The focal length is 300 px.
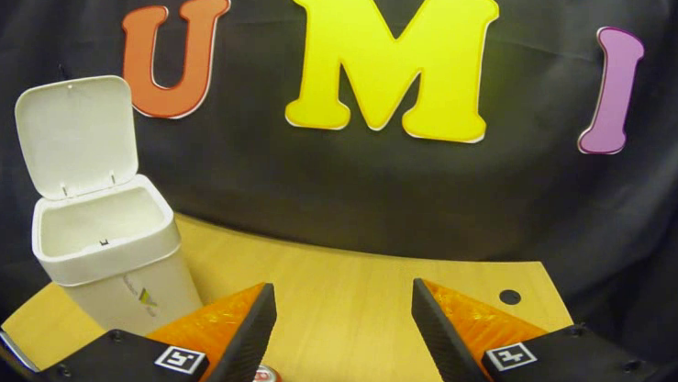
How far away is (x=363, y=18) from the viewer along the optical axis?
0.41m

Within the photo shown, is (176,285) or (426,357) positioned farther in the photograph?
(426,357)

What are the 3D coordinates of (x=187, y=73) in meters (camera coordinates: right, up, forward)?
(-0.317, 0.263, 0.502)

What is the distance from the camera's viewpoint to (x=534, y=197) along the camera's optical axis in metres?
0.50

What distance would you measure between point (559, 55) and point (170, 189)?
0.92m

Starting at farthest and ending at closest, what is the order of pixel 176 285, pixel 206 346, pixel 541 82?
pixel 541 82 → pixel 176 285 → pixel 206 346

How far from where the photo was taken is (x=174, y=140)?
576mm

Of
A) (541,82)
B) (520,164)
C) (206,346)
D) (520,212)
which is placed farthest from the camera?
(520,212)

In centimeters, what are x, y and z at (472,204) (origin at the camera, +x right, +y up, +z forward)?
(26.2, -3.6, 53.5)

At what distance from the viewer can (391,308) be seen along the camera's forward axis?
1.748ft

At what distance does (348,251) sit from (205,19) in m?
0.66

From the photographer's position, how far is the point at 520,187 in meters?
0.50

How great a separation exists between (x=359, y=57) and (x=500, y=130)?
0.29 metres

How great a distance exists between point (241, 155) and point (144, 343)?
0.52 meters

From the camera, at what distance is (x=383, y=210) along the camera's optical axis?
577mm

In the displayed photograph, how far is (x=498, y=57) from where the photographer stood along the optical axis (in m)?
0.39

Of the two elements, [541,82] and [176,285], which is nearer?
[176,285]

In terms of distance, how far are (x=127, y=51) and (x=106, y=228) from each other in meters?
0.49

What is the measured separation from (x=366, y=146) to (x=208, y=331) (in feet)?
1.47

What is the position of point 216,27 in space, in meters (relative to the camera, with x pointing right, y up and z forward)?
(-0.244, 0.353, 0.451)

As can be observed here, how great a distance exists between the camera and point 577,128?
1.346 feet

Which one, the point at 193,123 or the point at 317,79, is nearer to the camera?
the point at 317,79

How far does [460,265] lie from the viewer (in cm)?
64.0
